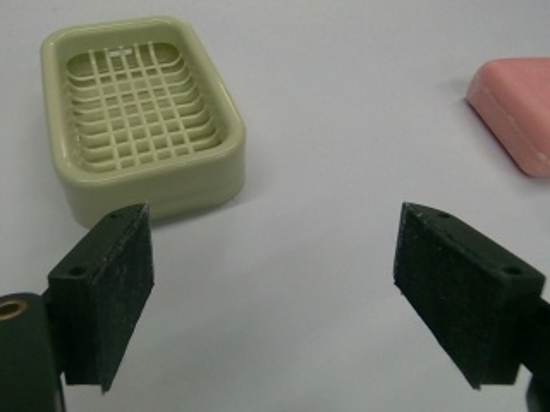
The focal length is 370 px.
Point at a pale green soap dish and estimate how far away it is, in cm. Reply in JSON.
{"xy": [148, 129], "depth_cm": 18.6}
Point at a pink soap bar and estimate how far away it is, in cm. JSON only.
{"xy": [535, 103], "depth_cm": 19.9}
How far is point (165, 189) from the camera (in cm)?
16.1
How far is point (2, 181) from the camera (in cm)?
18.3
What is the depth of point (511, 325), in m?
0.066
